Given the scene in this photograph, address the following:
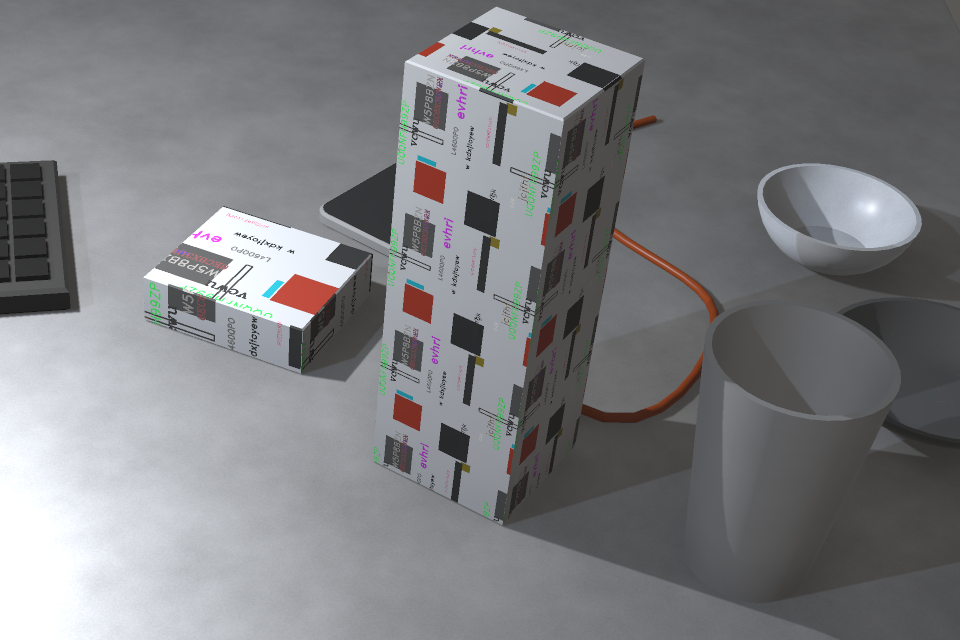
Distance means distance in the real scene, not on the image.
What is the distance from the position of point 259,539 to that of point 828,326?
259mm

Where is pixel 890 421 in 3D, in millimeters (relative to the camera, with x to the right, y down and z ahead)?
(197, 49, 729)

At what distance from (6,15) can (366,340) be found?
16.74 inches

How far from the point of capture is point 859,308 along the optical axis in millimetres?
808

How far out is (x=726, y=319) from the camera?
63.1cm

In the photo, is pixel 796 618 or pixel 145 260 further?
pixel 145 260

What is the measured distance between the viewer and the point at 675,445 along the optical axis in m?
0.736

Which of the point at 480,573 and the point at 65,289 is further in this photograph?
the point at 65,289

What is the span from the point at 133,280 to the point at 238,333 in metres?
0.084

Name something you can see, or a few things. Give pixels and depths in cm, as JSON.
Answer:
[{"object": "bowl", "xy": [836, 217], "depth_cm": 91.1}]

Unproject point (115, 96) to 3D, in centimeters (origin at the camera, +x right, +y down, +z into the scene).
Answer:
(-22.9, -14.1, 95.8)

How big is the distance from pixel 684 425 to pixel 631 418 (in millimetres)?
28

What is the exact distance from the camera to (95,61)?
0.993 metres

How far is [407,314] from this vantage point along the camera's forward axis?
2.125 feet

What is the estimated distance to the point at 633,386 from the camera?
2.528 ft

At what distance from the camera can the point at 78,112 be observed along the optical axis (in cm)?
93.7

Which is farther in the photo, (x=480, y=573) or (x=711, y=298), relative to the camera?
(x=711, y=298)

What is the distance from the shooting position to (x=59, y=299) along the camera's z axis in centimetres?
76.7
